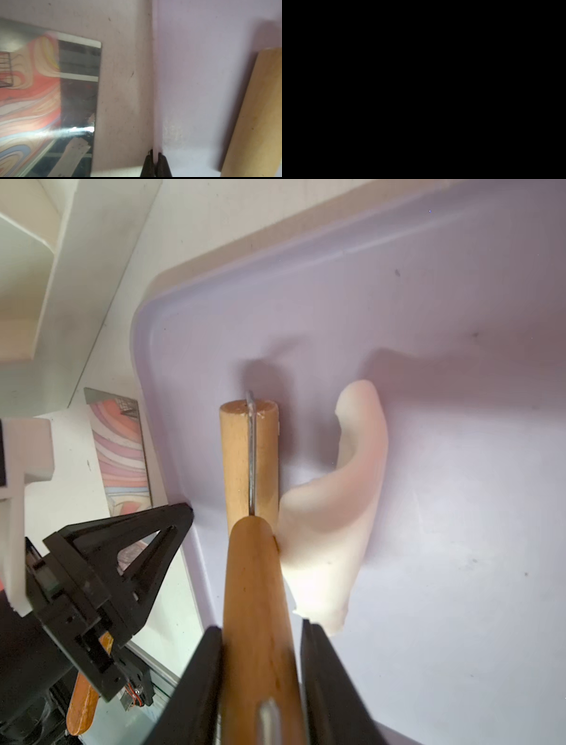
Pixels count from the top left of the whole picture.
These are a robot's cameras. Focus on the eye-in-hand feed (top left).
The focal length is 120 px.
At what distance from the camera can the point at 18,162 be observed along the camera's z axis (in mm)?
86

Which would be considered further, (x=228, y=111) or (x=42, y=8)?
(x=228, y=111)

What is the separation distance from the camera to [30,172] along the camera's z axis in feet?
0.288

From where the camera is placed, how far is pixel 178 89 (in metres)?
0.083

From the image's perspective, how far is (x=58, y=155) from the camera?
0.289 ft

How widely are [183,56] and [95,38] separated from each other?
5.4cm

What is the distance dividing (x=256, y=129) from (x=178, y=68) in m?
0.068

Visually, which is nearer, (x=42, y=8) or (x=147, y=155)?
(x=42, y=8)

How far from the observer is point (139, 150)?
0.309 ft

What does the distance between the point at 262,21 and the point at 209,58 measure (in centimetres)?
4.3

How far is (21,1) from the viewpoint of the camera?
6.9 centimetres

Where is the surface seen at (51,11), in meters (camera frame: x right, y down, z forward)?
(-0.046, -0.037, 0.071)

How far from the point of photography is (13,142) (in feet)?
0.274

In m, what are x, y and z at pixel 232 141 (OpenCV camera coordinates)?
(0.077, 0.041, 0.093)

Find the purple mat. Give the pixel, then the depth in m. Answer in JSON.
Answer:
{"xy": [205, 51], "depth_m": 0.078}

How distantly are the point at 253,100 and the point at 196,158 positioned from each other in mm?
62

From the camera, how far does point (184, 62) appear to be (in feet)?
0.260
